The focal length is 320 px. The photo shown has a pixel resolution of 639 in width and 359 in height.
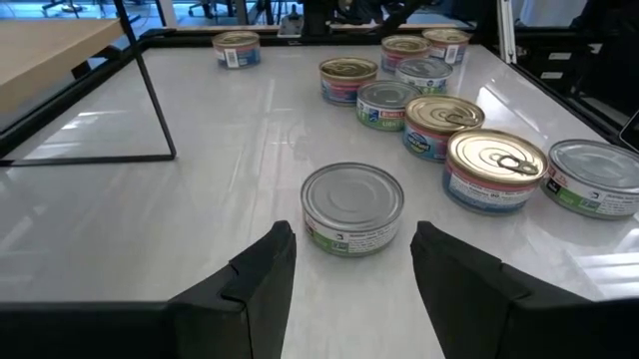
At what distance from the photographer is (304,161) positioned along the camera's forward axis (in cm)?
45.3

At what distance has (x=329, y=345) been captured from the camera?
0.814ft

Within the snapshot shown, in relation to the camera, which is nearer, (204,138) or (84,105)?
(204,138)

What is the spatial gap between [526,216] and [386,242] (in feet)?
0.551

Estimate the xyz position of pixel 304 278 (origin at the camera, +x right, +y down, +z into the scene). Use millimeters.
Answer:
(-17, 87, 294)

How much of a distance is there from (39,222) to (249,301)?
434mm

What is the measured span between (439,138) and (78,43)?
0.413 metres

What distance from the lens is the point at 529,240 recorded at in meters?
0.325

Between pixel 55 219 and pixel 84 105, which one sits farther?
pixel 84 105

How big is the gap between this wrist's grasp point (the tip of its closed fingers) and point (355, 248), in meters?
0.195

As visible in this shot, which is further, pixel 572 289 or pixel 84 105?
pixel 84 105

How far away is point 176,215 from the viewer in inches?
14.65

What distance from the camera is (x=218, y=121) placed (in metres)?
0.546

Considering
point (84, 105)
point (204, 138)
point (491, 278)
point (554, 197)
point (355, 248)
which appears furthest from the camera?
point (84, 105)

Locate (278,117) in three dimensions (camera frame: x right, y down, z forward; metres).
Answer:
(-0.076, -0.112, 0.553)

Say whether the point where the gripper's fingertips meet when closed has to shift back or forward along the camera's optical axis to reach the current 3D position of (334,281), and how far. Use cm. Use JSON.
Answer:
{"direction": "forward", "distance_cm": 18.2}

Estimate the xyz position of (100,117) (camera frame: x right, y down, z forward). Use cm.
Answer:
(-39.1, -11.6, 56.3)

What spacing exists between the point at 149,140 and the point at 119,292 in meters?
0.285

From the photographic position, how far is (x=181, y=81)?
26.70 inches

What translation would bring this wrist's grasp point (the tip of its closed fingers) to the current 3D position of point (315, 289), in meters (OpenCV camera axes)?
(-0.017, 0.075, 0.176)

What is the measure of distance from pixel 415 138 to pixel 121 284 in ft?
1.244

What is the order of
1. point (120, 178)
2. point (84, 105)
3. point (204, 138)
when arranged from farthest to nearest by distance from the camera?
point (84, 105)
point (204, 138)
point (120, 178)

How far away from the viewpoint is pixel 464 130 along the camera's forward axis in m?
0.388

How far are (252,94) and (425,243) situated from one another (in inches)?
23.10

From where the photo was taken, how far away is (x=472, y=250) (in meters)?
0.082

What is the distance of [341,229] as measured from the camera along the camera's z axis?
0.936ft

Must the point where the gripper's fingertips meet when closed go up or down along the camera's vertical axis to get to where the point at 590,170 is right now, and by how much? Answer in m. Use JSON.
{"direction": "up", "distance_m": 0.033}
